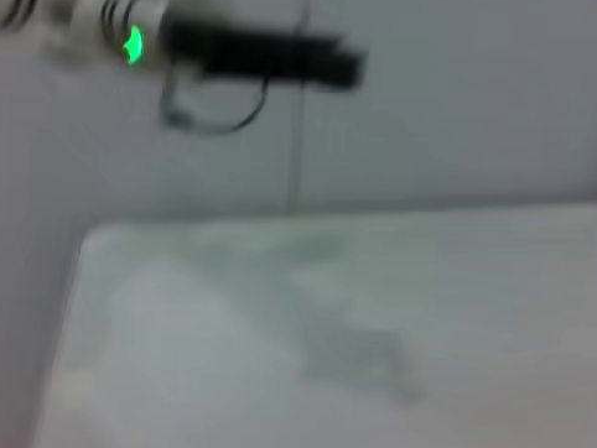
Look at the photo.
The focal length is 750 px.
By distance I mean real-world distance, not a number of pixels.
> how far between the spot at pixel (330, 22) and the spot at pixel (570, 375)
A rough figure will do. Say it as you would aloud.
sixteen inches
> Which sits closer to the camera, the spot at pixel (570, 375) or the spot at pixel (330, 22), in this frame?
the spot at pixel (570, 375)
> Any idea how far the spot at pixel (232, 363) is from the spot at pixel (595, 62)? A rough figure will do. Say it as you would aloud.
twenty-two inches
> How far do you reckon the spot at pixel (178, 134) is from the spot at pixel (338, 306)? A rough figure will do. Say it as you would aloud.
ten inches
> From the camera's point of view, is the spot at pixel (595, 62) or the spot at pixel (232, 363) farther away?
the spot at pixel (595, 62)
